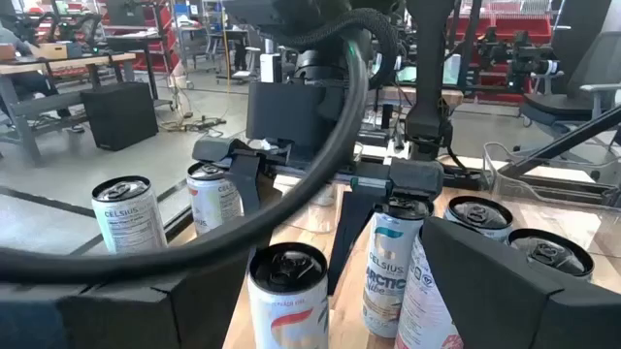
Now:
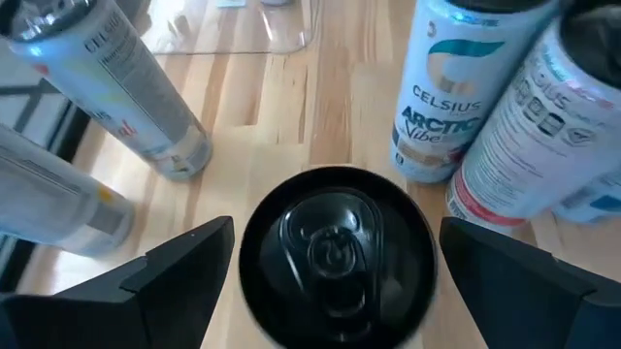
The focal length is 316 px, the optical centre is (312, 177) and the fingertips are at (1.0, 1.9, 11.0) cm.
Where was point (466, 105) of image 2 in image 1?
[394, 267]
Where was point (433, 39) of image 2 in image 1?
[376, 226]
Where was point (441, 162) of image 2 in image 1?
[388, 315]
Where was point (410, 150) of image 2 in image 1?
[370, 301]
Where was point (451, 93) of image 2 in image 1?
[385, 257]
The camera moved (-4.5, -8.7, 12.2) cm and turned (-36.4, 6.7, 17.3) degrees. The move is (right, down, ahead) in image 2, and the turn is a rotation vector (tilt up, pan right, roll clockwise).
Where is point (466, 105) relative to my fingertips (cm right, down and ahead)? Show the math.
In image 1: (394, 267)
Lens distortion: small
Without the rotation = (394, 267) rotated by (36.4, -6.7, -17.3) degrees = (350, 38)
Parallax in x = 350 - 466 = -116 px
Pixels from centre = 350 - 312 = 38 px
Depth = (focal length * move right - pixels from centre * move ahead) / parallax = (316 * (-4.5) - 38 * 12.2) / (-116) = (-1422 - 463.6) / (-116) = -1885.6 / (-116) = 16.3 cm
Right of the camera = (x - centre x) * depth / focal length = (466 - 312) * 16.3 / 316 = 7.9 cm
Down from the camera = (y - centre y) * depth / focal length = (105 - 177) * 16.3 / 316 = -3.7 cm
From the fingertips = (right, down, depth) - fingertips = (7.9, -3.7, 16.3) - (1.0, 1.9, 11.0) = (6.9, -5.6, 5.3) cm
Would the fingertips close on that exact spot? no
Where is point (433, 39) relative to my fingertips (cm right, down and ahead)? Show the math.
In image 1: (376, 226)
Lens distortion: small
Without the rotation = (376, 226) rotated by (36.4, -6.7, -17.3) degrees = (323, -3)
Parallax in x = 323 - 433 = -110 px
Pixels from centre = 323 - 312 = 11 px
Depth = (focal length * move right - pixels from centre * move ahead) / parallax = (316 * (-4.5) - 11 * 12.2) / (-110) = (-1422 - 134.2) / (-110) = -1556.2 / (-110) = 14.1 cm
Right of the camera = (x - centre x) * depth / focal length = (433 - 312) * 14.1 / 316 = 5.4 cm
Down from the camera = (y - centre y) * depth / focal length = (39 - 177) * 14.1 / 316 = -6.2 cm
From the fingertips = (right, down, depth) - fingertips = (5.4, -6.2, 14.1) - (1.0, 1.9, 11.0) = (4.4, -8.1, 3.1) cm
Would the fingertips close on that exact spot? no
